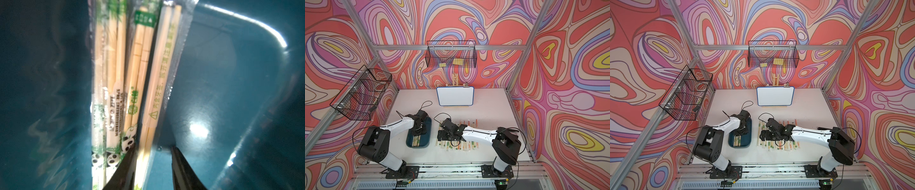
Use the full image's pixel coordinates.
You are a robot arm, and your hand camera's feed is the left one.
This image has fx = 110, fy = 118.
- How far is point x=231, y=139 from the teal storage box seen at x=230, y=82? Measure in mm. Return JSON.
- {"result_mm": 47}
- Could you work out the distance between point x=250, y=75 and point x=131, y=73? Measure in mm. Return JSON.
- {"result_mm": 80}
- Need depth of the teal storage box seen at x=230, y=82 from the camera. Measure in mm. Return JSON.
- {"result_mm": 75}
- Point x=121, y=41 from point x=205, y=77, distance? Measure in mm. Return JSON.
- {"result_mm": 59}
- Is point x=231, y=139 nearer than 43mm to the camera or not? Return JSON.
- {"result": false}
